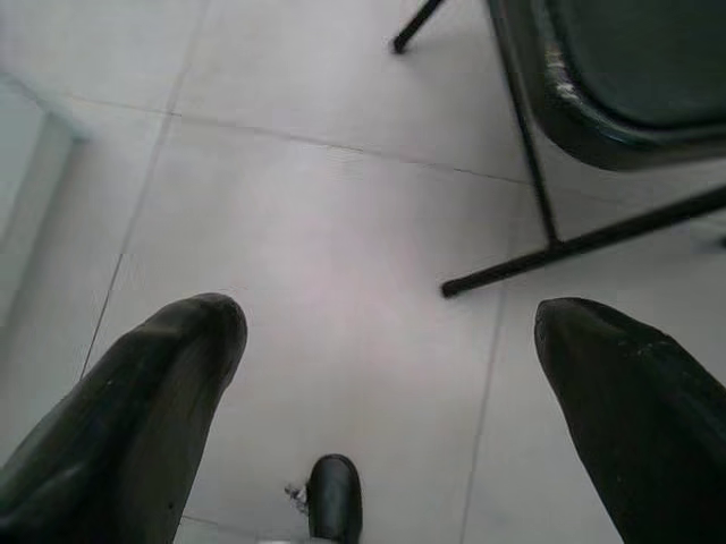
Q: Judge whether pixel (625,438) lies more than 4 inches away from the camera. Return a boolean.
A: False
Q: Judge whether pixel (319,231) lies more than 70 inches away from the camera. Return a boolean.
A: False
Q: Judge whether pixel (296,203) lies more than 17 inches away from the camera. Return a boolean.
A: True
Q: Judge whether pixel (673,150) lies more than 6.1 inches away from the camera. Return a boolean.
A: True
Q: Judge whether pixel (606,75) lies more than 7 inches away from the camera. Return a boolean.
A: True
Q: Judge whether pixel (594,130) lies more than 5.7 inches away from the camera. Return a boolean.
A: True
